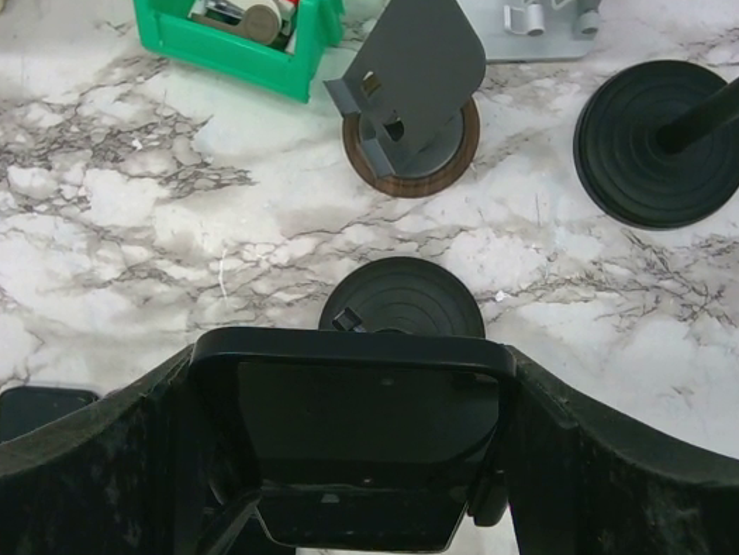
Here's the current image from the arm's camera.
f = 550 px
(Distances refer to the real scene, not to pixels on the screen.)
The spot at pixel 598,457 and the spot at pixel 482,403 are 0.04 m apart.
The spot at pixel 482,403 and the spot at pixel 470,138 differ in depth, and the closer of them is the spot at pixel 482,403.
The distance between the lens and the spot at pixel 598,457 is 0.08 m.
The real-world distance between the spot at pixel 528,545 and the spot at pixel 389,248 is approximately 0.28 m.
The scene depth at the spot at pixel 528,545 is 0.11 m.
